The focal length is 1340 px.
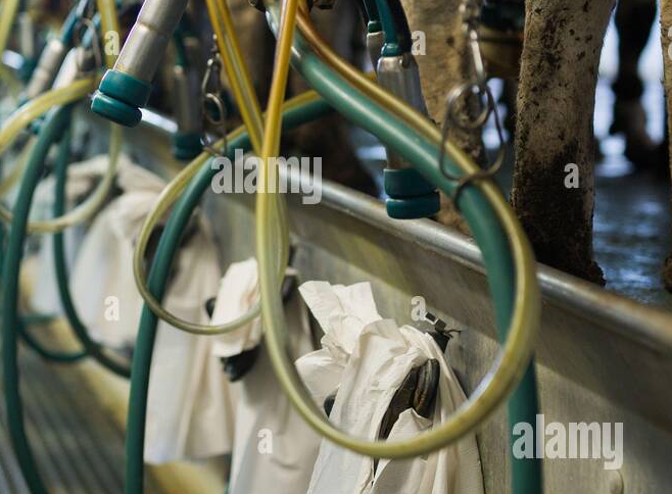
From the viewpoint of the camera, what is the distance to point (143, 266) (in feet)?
6.82

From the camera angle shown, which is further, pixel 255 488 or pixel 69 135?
pixel 69 135

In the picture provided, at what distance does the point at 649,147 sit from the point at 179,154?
2.56m

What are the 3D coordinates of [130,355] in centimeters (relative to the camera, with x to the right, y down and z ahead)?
(-59, 31, 384)

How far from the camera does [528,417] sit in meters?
1.44

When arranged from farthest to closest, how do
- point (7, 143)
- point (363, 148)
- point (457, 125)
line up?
point (363, 148)
point (7, 143)
point (457, 125)

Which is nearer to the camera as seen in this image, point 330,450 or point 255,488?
point 330,450

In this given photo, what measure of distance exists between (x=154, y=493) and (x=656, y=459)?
213cm

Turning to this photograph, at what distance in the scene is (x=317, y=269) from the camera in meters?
2.62

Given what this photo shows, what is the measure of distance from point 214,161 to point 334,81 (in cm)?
61

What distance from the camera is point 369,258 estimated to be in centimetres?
234

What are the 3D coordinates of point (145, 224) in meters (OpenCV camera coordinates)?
(-0.30, -0.04, 2.09)

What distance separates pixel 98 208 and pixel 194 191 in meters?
1.20

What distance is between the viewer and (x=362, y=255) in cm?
238

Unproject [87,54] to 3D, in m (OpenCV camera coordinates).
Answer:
(-0.51, -0.39, 2.72)

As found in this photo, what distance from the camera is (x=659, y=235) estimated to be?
3.19 m

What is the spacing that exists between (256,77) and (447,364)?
5.29 ft

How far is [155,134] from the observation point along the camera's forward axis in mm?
3798

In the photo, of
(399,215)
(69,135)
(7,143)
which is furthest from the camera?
(69,135)

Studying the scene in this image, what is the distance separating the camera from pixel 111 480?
348cm

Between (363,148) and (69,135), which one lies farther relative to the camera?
(363,148)

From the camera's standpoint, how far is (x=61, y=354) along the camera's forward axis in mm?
4198

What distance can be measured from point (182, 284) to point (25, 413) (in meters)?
1.14
